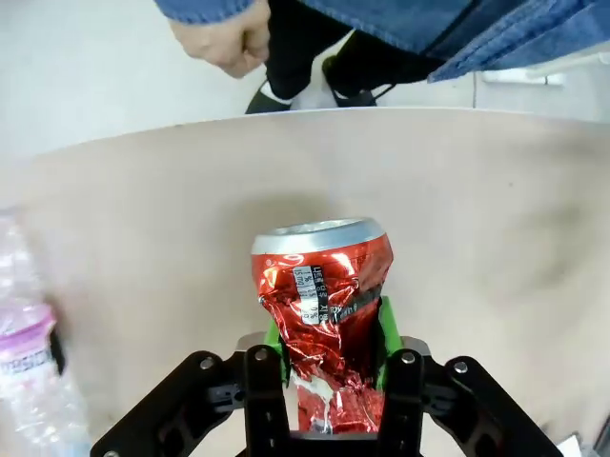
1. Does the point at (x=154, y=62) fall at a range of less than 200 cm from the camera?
yes
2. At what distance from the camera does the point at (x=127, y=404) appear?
18.6 cm
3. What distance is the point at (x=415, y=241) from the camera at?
19.0 cm
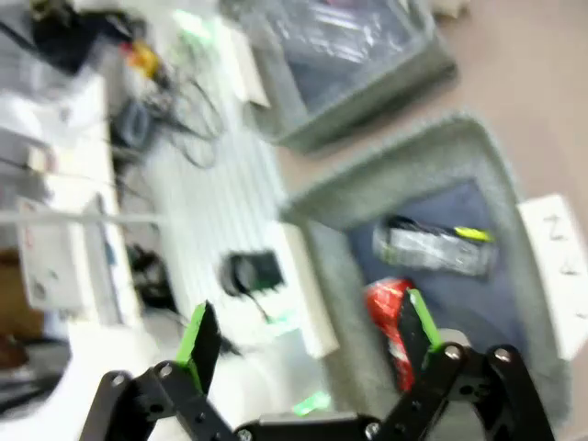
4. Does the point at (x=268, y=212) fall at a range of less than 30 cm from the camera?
no
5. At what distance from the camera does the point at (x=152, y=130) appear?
83.3 cm
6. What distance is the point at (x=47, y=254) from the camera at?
85.5 cm
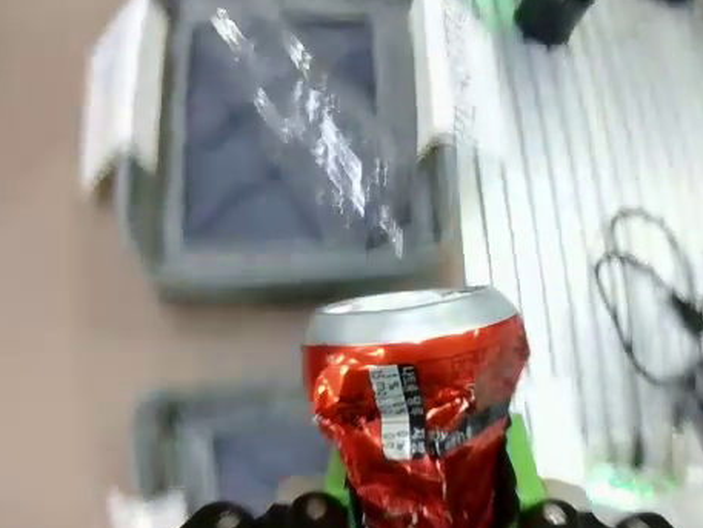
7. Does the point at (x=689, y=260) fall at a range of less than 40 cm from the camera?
no
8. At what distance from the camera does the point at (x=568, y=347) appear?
57.2 cm
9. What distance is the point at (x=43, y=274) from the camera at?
42.4 cm
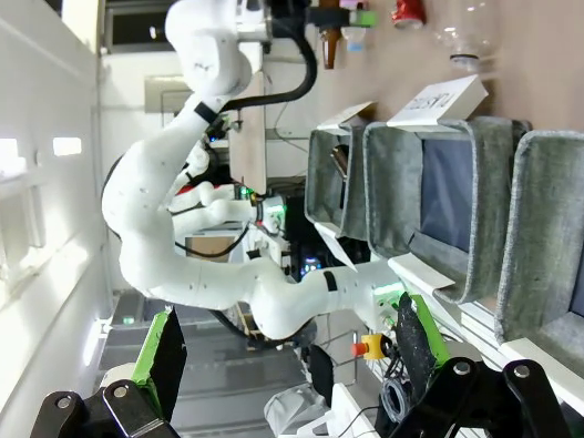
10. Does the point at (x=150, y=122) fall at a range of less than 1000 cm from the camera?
yes
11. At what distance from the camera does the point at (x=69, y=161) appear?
392.8 cm
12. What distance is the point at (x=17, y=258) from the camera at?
252.7 cm
